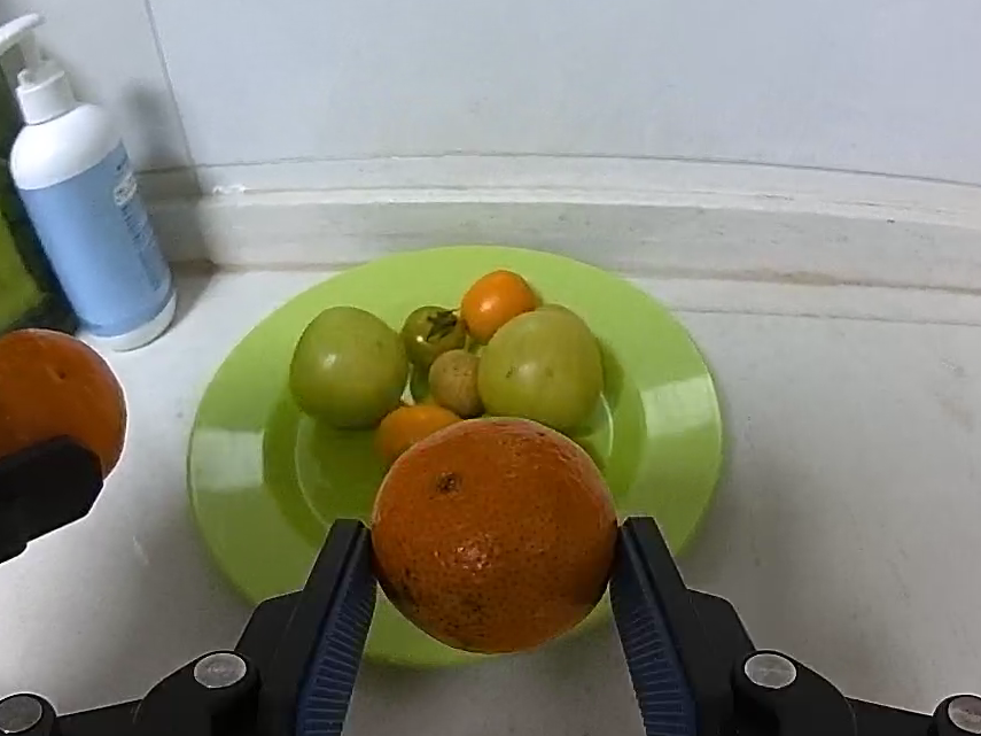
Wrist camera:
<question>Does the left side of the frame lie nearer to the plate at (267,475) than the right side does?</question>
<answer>yes</answer>
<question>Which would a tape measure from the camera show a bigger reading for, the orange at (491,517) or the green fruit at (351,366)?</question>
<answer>the green fruit</answer>
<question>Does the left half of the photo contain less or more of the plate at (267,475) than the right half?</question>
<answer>more</answer>
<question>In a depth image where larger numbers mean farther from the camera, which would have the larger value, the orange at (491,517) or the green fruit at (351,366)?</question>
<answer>the green fruit</answer>
